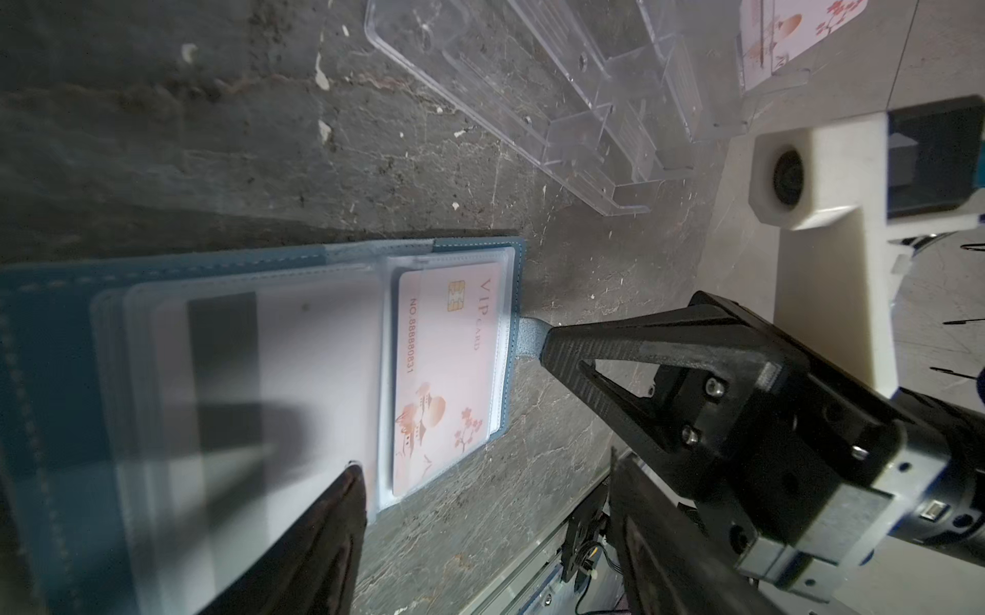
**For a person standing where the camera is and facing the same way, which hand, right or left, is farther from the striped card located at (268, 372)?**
Right

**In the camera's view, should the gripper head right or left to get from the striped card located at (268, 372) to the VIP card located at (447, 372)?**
Right

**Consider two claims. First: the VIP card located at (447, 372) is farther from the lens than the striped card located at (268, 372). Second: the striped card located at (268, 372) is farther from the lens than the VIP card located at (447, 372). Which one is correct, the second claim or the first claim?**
The first claim

